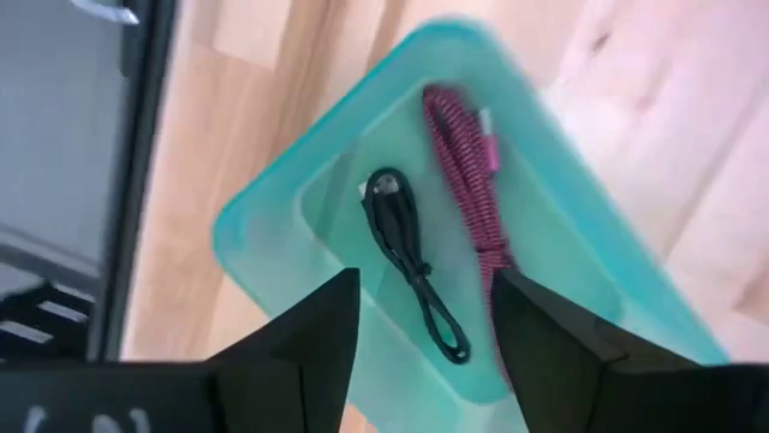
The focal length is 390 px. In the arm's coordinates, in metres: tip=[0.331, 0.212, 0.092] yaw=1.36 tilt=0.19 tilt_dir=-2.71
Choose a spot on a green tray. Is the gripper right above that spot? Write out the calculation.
Green tray: at (276, 206)
Where the gripper would land: (431, 215)
Gap right in the picture ≈ -0.084 m
Gap up in the picture ≈ 0.004 m
Picture right, in the arm's axes = (cos(yaw), sin(yaw)) = (cos(1.36), sin(1.36)) = (0.209, 0.978)
Picture up, in the arm's axes = (-sin(yaw), cos(yaw)) = (-0.978, 0.209)
Move = gap right * picture right + gap up * picture up = -0.084 * (0.209, 0.978) + 0.004 * (-0.978, 0.209) = (-0.021, -0.081) m
New position = tip + move = (0.331, 0.212) + (-0.021, -0.081) = (0.310, 0.131) m
Distance to move = sqrt((-0.021)^2 + (-0.081)^2) = 0.084 m
Lined up (within 0.02 m)? 0.084 >= 0.02, so no
